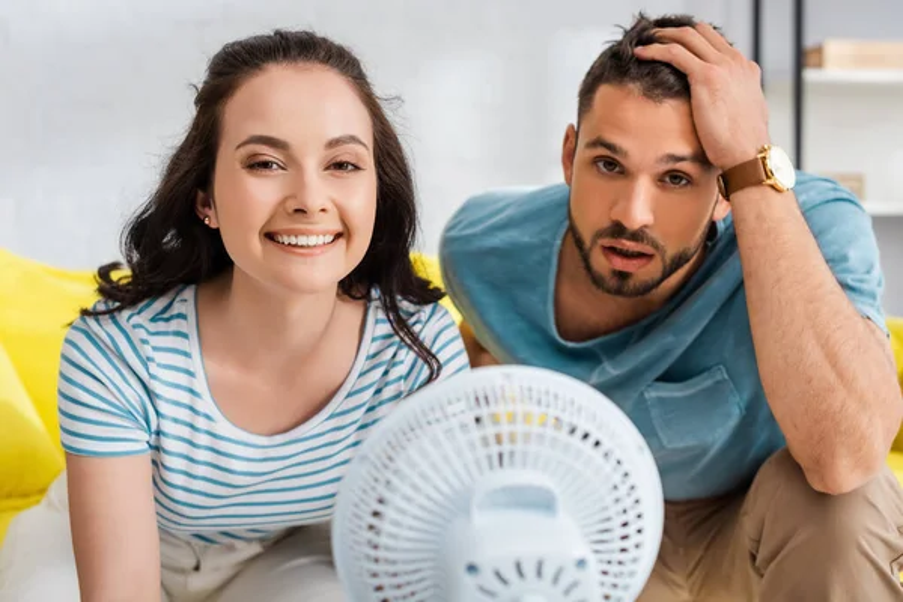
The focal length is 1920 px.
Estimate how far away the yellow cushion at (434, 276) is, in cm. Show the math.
Edge pixels: (411, 253), (462, 319)
Real size ≈ 10.6 cm
Size in pixels = sqrt((462 - 411)^2 + (319 - 253)^2) = 83 px
Distance = focal length * real size / size in pixels = 1920 * 10.6 / 83 = 245.2 cm
